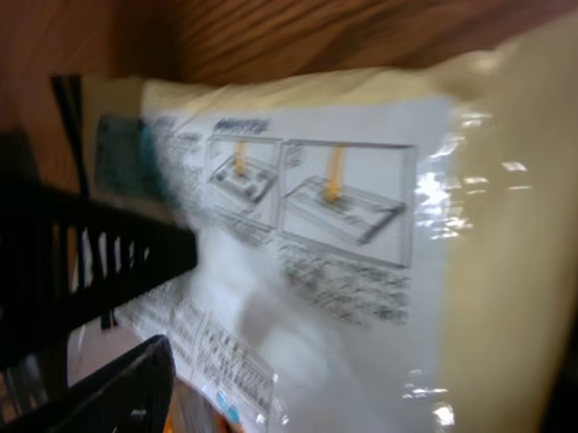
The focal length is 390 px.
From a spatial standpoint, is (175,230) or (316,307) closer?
(316,307)

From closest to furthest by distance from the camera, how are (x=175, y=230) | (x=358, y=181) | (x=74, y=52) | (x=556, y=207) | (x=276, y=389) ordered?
(x=556, y=207), (x=358, y=181), (x=276, y=389), (x=175, y=230), (x=74, y=52)

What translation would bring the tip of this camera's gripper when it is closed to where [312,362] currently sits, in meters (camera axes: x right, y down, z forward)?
(-0.002, 0.005, 0.010)

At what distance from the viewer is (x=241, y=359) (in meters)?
0.129

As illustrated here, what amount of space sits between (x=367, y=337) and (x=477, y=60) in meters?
0.063

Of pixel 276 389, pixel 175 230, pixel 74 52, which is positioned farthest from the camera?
pixel 74 52

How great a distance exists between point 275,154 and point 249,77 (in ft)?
0.140

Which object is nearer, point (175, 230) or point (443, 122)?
point (443, 122)

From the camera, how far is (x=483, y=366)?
0.075 meters

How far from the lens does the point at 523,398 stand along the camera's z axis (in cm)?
7.3

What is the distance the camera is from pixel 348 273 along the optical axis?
3.60 inches

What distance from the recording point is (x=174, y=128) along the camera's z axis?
0.483 ft

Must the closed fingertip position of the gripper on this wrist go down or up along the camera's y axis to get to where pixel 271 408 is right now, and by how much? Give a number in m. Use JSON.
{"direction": "down", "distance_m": 0.023}

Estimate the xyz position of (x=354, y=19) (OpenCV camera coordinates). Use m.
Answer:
(0.017, -0.050, 0.097)

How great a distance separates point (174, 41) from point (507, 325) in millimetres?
161

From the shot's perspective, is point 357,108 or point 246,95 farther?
point 246,95

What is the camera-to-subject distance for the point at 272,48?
12.1cm

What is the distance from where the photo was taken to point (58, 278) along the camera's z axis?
0.421 feet

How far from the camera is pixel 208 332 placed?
0.146 m

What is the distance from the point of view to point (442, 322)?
77mm

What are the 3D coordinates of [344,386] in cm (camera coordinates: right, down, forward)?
(1.4, 4.3, 9.7)

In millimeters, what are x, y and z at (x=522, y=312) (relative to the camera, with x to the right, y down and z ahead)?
(44, 18, 71)

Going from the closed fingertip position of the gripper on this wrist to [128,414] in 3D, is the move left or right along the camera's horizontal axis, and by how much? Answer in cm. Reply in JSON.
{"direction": "left", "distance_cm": 3.9}

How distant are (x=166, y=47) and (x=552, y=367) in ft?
0.581

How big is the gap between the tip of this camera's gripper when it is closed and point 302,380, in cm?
1.7

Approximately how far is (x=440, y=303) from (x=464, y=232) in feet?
0.051
